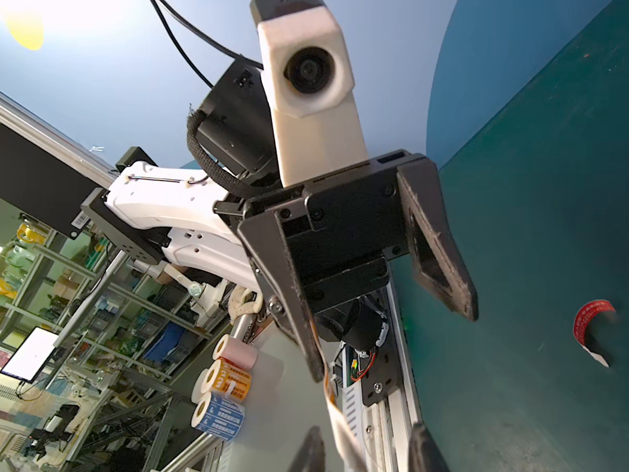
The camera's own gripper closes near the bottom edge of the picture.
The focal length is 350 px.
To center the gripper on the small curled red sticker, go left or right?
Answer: I'm going with right.
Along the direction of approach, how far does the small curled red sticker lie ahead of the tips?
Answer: That'd be 0.214 m.
